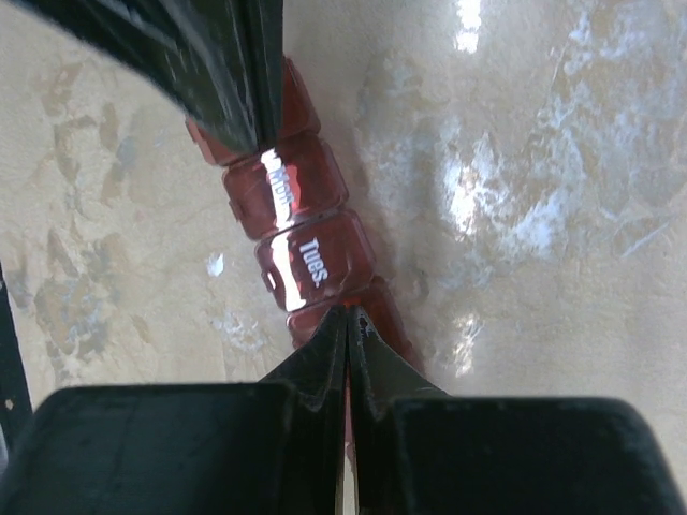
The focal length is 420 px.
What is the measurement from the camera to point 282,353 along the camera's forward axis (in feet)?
0.607

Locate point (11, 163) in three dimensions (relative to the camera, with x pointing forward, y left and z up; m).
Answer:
(0.185, 0.151, 0.045)

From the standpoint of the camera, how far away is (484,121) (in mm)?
155

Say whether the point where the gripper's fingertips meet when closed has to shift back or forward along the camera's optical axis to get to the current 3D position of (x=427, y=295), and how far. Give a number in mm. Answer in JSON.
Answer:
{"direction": "forward", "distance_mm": 22}

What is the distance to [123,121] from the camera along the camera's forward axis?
0.572 ft

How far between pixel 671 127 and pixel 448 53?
83mm

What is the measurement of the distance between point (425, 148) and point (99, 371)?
0.182 meters

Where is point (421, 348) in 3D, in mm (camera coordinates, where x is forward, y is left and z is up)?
(176, -29, -35)

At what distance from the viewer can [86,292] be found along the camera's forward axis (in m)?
0.193

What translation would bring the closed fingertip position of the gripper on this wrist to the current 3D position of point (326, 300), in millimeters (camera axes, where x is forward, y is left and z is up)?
(2, 8, 5)

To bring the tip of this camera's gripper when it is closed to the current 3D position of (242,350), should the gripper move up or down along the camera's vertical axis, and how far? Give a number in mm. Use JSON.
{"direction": "down", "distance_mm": 20}

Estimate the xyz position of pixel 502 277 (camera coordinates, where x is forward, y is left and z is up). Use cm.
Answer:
(16.6, -5.9, -0.5)

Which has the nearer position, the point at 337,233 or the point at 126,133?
the point at 337,233

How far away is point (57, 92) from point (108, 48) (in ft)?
0.379

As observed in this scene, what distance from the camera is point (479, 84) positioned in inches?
6.02

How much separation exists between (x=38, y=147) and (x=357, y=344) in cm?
17.4

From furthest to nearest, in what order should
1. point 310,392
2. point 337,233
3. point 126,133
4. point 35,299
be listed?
1. point 35,299
2. point 126,133
3. point 337,233
4. point 310,392

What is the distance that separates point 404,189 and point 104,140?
12.8 centimetres

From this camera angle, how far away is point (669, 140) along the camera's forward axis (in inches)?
5.83

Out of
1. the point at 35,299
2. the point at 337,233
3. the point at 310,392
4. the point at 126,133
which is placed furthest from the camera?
the point at 35,299

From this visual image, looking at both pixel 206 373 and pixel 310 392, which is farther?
pixel 206 373

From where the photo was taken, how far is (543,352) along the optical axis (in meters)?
0.169

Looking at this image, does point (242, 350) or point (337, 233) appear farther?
point (242, 350)

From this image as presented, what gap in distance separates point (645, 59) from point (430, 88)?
0.073 metres

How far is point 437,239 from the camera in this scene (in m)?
0.166

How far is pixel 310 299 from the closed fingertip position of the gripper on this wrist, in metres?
0.015

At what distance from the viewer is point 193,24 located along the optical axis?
2.69 inches
